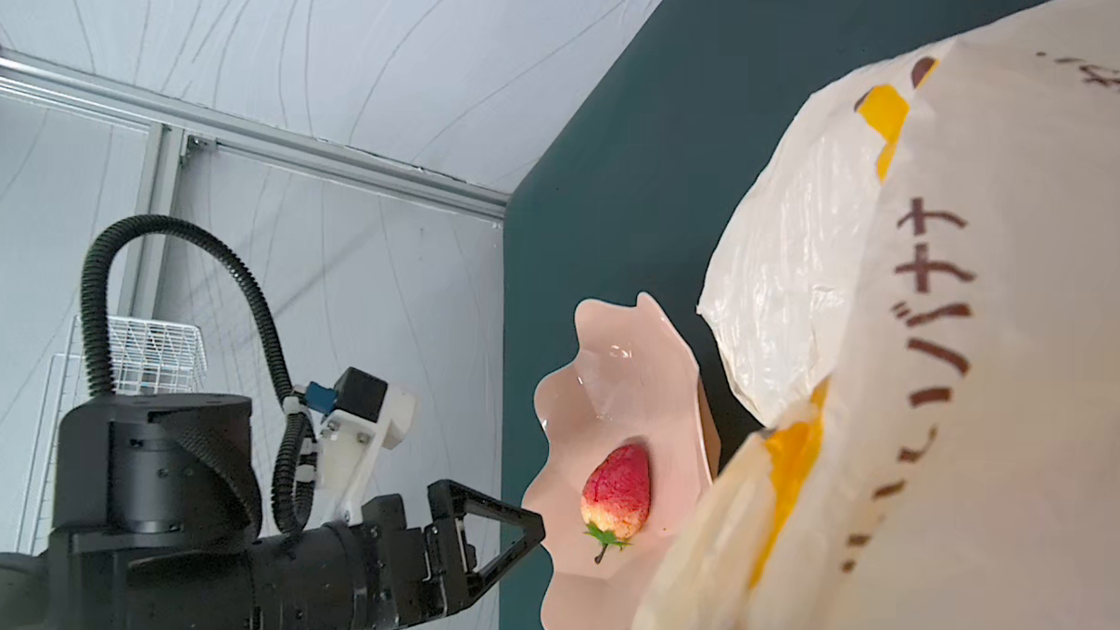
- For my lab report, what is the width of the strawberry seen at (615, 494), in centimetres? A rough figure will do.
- 6 centimetres
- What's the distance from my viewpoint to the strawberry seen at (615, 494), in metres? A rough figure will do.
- 0.49 metres
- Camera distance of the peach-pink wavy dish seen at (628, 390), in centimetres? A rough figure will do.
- 53 centimetres
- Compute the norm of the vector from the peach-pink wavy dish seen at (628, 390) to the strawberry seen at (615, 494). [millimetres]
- 85 millimetres
